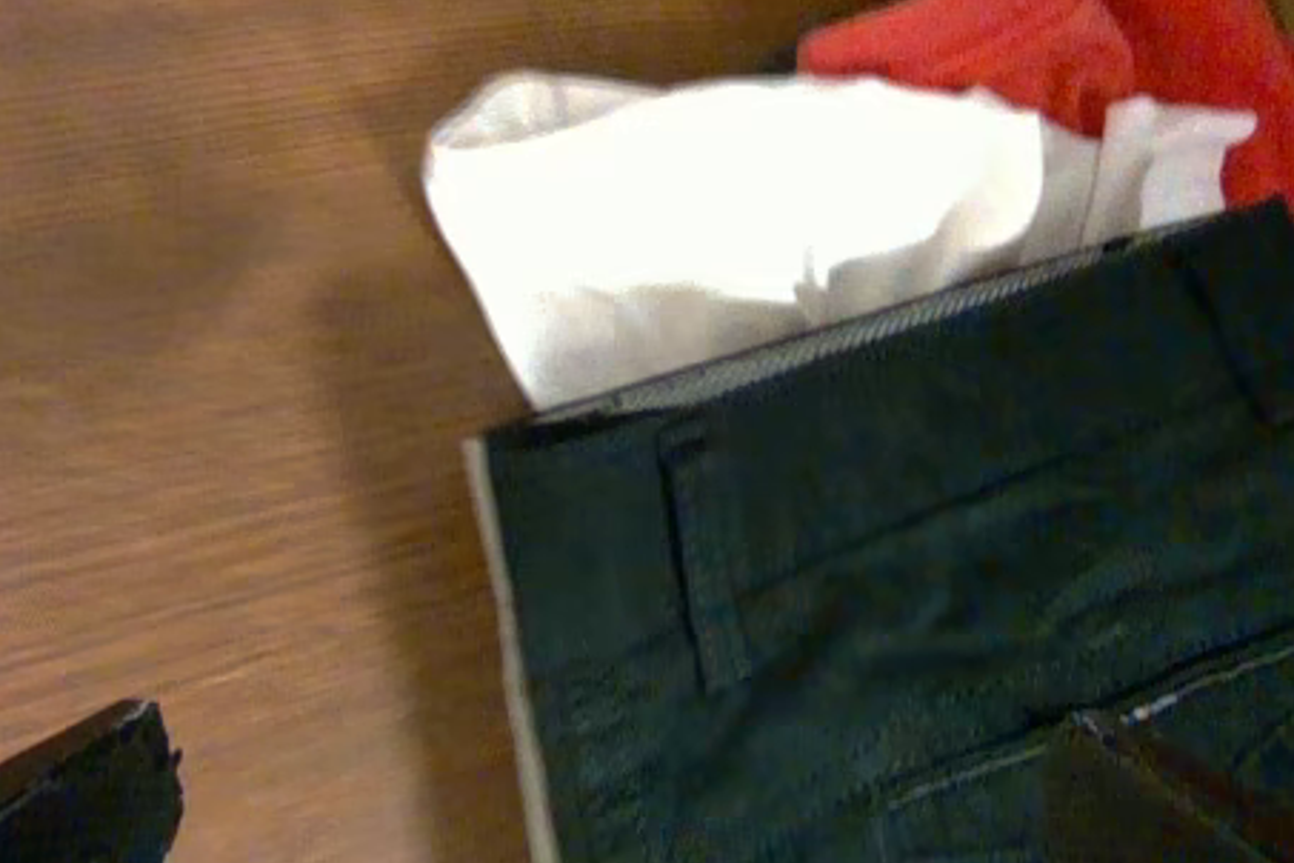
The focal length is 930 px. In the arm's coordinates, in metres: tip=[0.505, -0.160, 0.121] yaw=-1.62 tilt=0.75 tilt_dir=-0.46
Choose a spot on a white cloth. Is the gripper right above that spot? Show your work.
White cloth: pixel (681, 221)
Spot straight below the gripper: (413, 695)
Gap right in the picture ~ 0.050 m
Gap up in the picture ~ 0.108 m
Picture right, in the arm's axes = (cos(yaw), sin(yaw)) = (cos(-1.62), sin(-1.62)) = (-0.049, -0.999)
Picture up, in the arm's axes = (-sin(yaw), cos(yaw)) = (0.999, -0.049)
Move = gap right * picture right + gap up * picture up = 0.050 * (-0.049, -0.999) + 0.108 * (0.999, -0.049) = (0.105, -0.055) m
Target = tip + move = (0.505, -0.160) + (0.105, -0.055) = (0.610, -0.215) m
Distance to move = sqrt(0.105**2 + (-0.055)**2) = 0.119 m
Lined up (within 0.02 m)? 0.119 >= 0.02, so no
